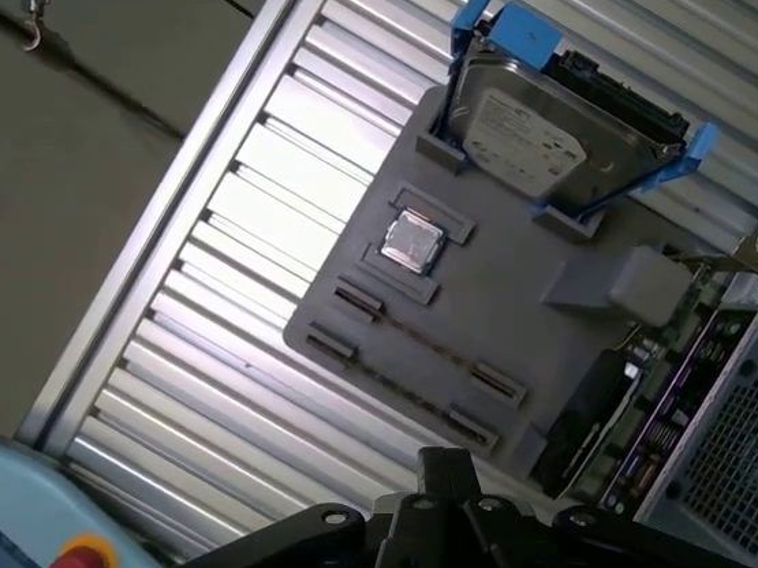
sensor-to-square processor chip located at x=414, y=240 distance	35.8 cm
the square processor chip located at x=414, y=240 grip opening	3.7 cm
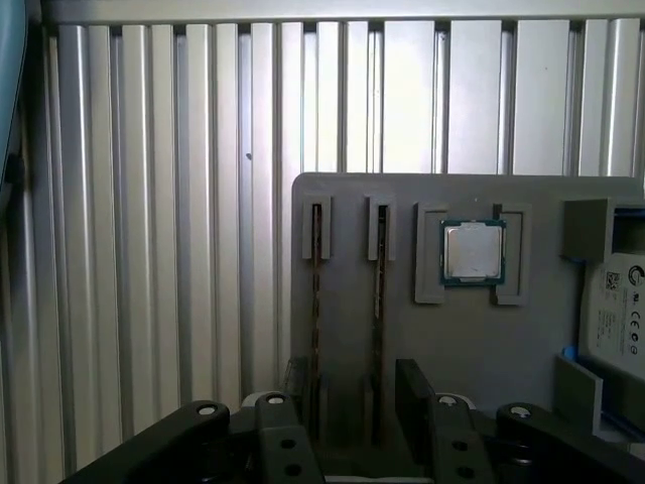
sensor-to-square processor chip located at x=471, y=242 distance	22.4 cm
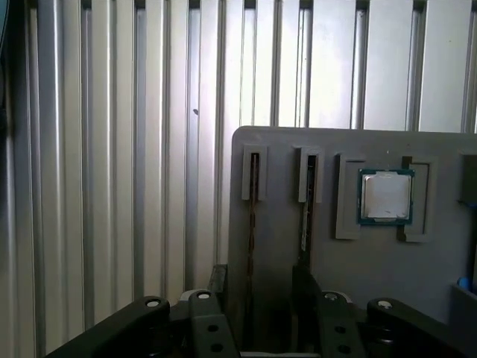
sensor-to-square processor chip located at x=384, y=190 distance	19.4 cm
